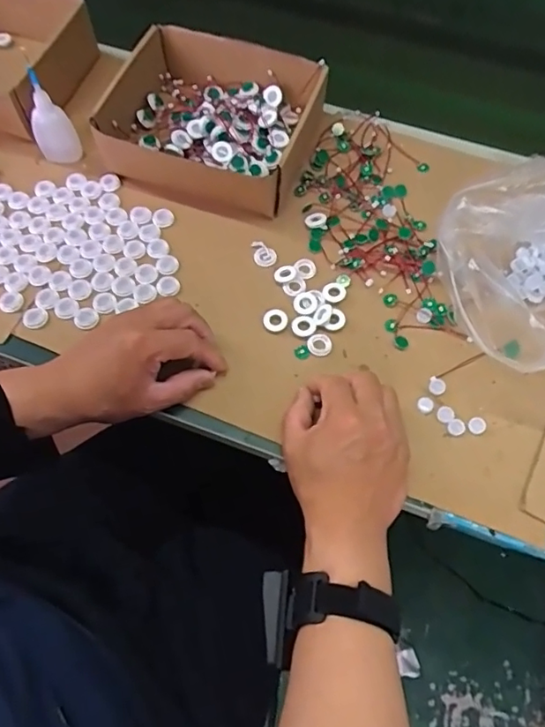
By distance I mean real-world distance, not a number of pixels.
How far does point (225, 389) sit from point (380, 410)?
144 mm

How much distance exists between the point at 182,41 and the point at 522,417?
1.756 feet

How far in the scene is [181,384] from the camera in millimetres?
479

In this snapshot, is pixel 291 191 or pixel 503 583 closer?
pixel 291 191

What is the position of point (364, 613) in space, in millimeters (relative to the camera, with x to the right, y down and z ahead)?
(62, 169, 372)

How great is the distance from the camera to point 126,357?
0.442m

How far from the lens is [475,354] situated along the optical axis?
51.9cm

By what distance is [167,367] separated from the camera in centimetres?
48.0

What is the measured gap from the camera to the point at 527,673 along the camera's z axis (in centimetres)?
103.2

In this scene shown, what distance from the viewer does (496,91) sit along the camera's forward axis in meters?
0.718

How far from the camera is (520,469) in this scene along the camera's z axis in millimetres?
466

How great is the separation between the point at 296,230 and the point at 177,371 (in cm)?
20.8

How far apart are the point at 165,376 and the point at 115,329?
0.059m

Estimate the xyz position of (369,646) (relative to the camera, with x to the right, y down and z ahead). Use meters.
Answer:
(0.064, 0.187, 0.364)

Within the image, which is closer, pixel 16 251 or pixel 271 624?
pixel 271 624

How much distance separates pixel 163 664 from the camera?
1.544 feet

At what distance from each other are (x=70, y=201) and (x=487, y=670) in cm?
107.5

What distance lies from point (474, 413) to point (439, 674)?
2.522 feet

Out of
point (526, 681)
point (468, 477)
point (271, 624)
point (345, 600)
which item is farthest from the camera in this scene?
point (526, 681)

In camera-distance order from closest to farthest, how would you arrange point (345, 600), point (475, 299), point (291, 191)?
point (345, 600)
point (475, 299)
point (291, 191)

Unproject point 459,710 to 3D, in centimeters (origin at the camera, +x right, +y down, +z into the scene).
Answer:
(34.2, 63.3, 100.2)

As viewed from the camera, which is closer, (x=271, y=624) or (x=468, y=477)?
(x=271, y=624)

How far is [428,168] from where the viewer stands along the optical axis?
24.57 inches
